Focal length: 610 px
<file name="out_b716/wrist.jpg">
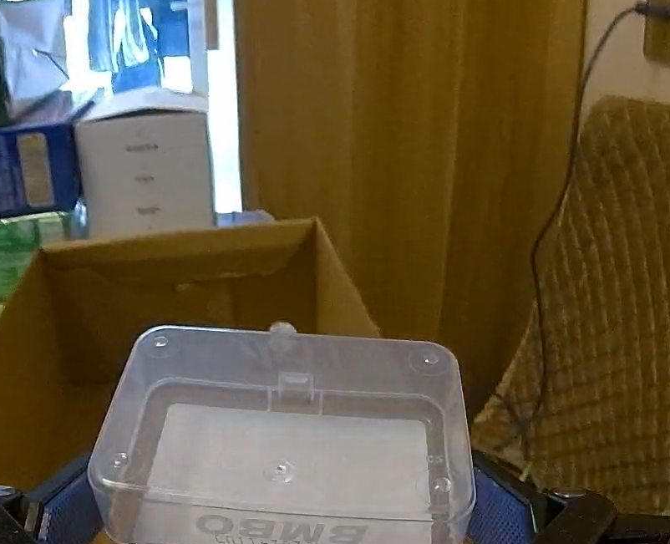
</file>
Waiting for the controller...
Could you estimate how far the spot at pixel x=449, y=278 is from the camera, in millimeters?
~965 mm

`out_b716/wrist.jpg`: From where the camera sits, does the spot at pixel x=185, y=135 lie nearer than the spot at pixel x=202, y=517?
No

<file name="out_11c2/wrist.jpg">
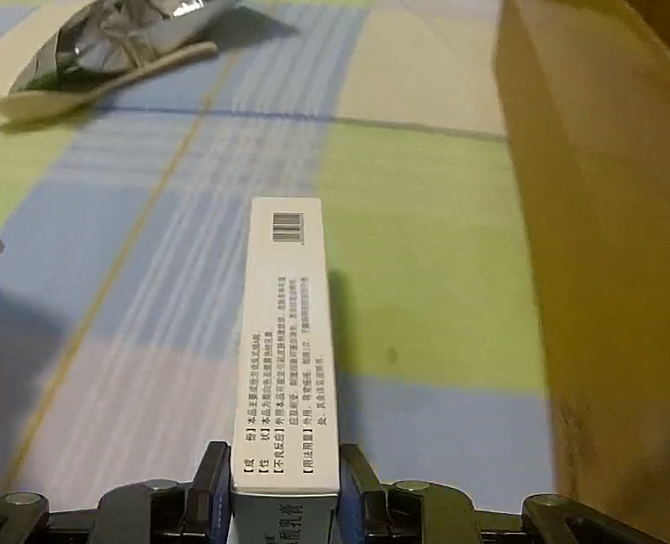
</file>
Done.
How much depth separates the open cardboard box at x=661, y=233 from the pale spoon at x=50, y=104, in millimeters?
~207 mm

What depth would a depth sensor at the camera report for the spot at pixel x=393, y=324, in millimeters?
~244 mm

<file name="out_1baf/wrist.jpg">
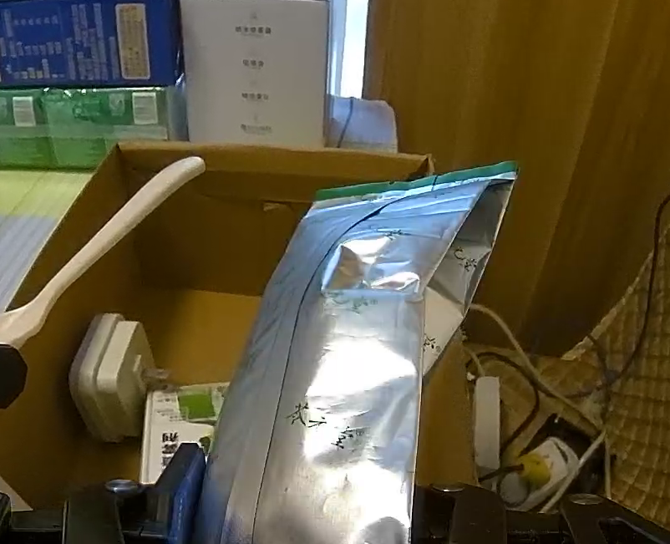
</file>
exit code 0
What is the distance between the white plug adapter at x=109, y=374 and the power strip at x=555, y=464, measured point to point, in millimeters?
~530 mm

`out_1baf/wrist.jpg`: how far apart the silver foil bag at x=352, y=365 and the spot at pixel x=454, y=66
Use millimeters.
~690 mm

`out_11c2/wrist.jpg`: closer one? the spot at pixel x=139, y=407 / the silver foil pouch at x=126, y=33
The spot at pixel x=139, y=407

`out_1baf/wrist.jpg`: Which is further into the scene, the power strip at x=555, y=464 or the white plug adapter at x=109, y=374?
The power strip

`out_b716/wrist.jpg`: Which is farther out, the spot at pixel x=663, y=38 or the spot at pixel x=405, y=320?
The spot at pixel x=405, y=320

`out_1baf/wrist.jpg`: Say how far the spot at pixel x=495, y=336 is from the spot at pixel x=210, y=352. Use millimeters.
~632 mm

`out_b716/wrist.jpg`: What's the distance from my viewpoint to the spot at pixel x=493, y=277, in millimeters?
~986 mm

